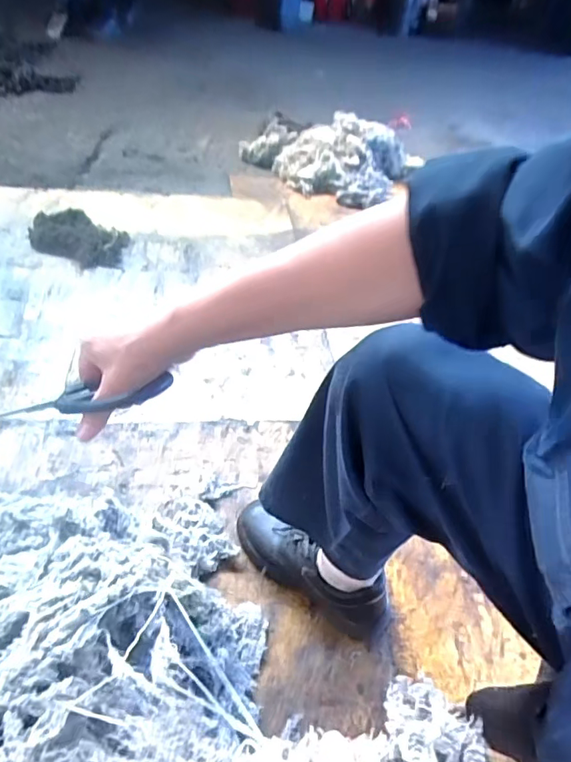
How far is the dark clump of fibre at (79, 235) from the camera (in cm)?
137.0
